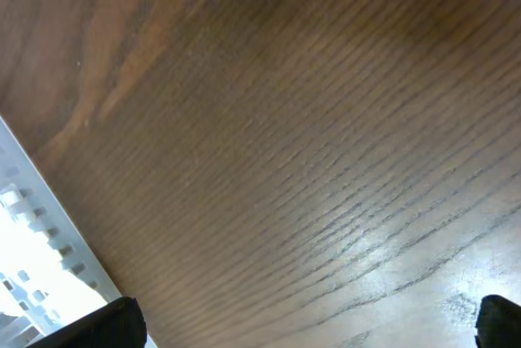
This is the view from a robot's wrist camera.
what's the side-to-side gap from the fingers to the white basket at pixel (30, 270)
(Unit: inches) Answer in JSON. Positive means left.
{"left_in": 6.1}
